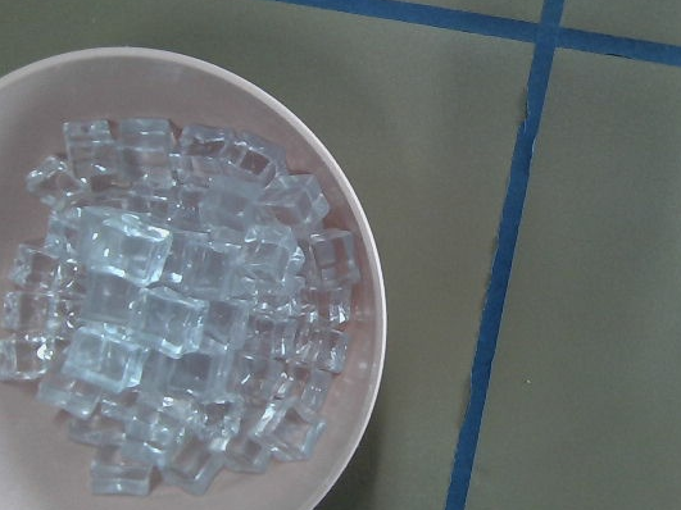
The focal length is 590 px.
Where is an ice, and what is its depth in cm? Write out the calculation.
Location: (105, 360)
Endpoints: (70, 347), (141, 371)
Apparent size = √((141 - 70)² + (371 - 347)²) = 75 px
Real size ≈ 3.6 cm
Depth = focal length × real size / apparent size = 590 × 3.6 / 75 = 28.3 cm
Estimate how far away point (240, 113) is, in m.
0.251
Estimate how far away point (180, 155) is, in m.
0.273
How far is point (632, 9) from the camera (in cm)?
30.1
